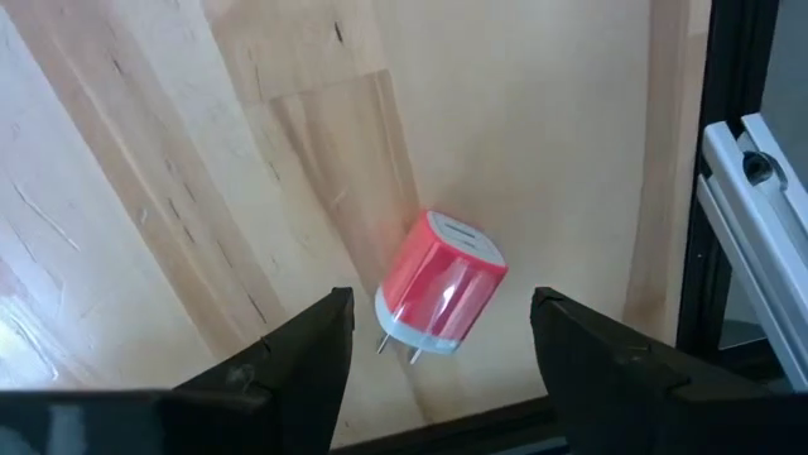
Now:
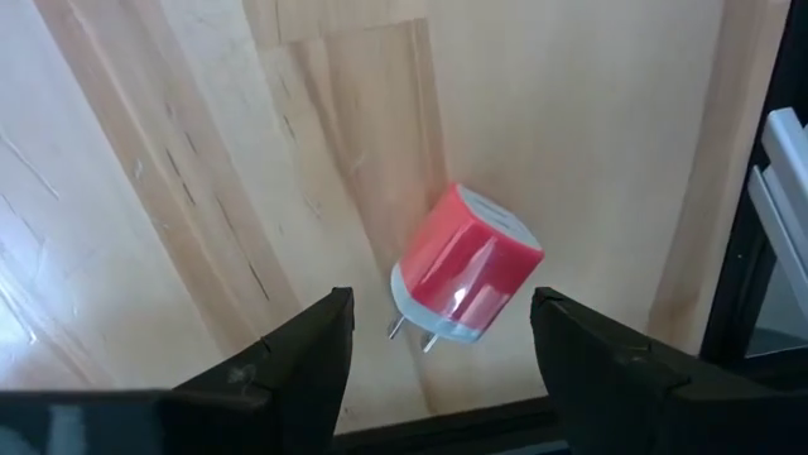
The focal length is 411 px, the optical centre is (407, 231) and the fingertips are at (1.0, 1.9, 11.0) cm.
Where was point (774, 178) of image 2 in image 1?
[717, 186]
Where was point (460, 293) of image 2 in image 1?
[435, 310]
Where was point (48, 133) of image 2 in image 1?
[63, 190]
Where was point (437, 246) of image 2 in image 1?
[412, 269]
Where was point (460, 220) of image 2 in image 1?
[429, 244]
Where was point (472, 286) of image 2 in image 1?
[447, 302]
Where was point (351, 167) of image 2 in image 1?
[332, 203]
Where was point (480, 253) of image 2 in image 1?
[449, 273]
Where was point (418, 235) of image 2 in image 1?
[396, 259]
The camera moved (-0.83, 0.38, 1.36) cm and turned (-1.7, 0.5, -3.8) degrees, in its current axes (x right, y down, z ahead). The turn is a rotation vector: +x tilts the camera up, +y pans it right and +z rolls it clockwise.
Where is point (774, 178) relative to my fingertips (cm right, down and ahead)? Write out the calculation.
In image 1: (717, 186)
Lens distortion: small
Corrected for the turn = (717, 186) rotated by (1.7, -0.5, 3.8) degrees = (715, 194)
Parallax in x = 715 - 774 = -59 px
Pixels from centre = 715 - 407 = 308 px
Depth = (focal length · move right - pixels from centre · move ahead) / parallax = (411 · (-0.83) - 308 · 1.36) / (-59) = (-341.13 - 418.88) / (-59) = -760.01 / (-59) = 12.9 cm
Right of the camera ≈ 11.7 cm
Down from the camera ≈ -1.7 cm
Offset = (right, down, depth) - fingertips = (11.7, -1.7, 12.9) - (1.0, 1.9, 11.0) = (10.7, -3.6, 1.9) cm
Would the fingertips close on that exact spot? no
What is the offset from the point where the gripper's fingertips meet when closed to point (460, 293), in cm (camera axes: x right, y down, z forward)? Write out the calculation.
In image 1: (435, 310)
Lens distortion: small
Corrected for the turn = (435, 310) rotated by (1.7, -0.5, 3.8) degrees = (426, 299)
Parallax in x = 426 - 460 = -34 px
Pixels from centre = 426 - 407 = 19 px
Depth = (focal length · move right - pixels from centre · move ahead) / parallax = (411 · (-0.83) - 19 · 1.36) / (-34) = (-341.13 - 25.84) / (-34) = -366.97 / (-34) = 10.8 cm
Right of the camera = (x - centre x) · depth / focal length = (460 - 407) · 10.8 / 411 = 1.4 cm
Down from the camera = (y - centre y) · depth / focal length = (293 - 231) · 10.8 / 411 = 1.6 cm
Offset = (right, down, depth) - fingertips = (1.4, 1.6, 10.8) - (1.0, 1.9, 11.0) = (0.4, -0.3, -0.2) cm
Would the fingertips close on that exact spot? yes
